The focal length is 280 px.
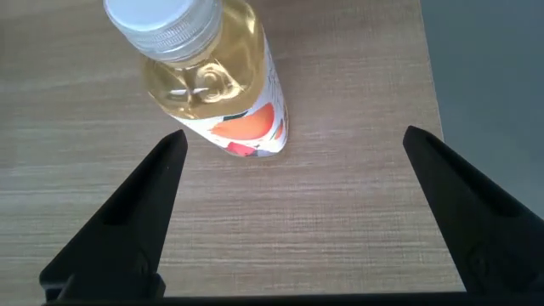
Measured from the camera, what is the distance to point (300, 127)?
9.46 inches

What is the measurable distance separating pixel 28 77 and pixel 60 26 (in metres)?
0.068

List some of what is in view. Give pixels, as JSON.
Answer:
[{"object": "bottle", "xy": [212, 76]}]

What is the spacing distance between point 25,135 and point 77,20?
139mm

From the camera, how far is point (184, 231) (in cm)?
22.8

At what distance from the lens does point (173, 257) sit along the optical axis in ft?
0.732

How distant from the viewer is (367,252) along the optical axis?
8.27 inches

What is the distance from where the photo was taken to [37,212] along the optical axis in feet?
0.800

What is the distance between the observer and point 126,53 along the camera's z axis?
28.5 centimetres

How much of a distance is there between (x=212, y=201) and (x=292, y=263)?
3.21 inches

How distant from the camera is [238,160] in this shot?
23.9 cm

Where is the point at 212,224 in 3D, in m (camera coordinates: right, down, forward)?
(-0.049, 0.060, 0.226)

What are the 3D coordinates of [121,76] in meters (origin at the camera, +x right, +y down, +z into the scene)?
(-0.151, -0.076, 0.277)

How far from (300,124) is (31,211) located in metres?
0.253

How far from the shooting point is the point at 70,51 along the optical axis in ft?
0.970
